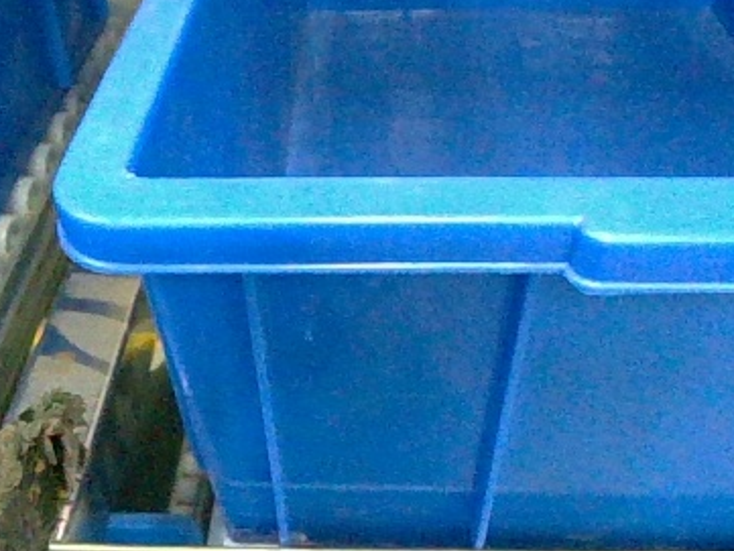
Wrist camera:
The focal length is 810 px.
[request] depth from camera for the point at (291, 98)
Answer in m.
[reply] Approx. 0.517 meters
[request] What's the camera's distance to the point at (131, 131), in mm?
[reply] Approx. 196 millimeters
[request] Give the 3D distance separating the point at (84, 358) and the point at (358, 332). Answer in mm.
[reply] Approx. 192 millimeters
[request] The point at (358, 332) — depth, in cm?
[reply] Approx. 21.0 centimeters
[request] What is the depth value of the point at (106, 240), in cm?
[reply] Approx. 17.3 centimeters
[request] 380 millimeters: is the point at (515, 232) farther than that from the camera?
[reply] No
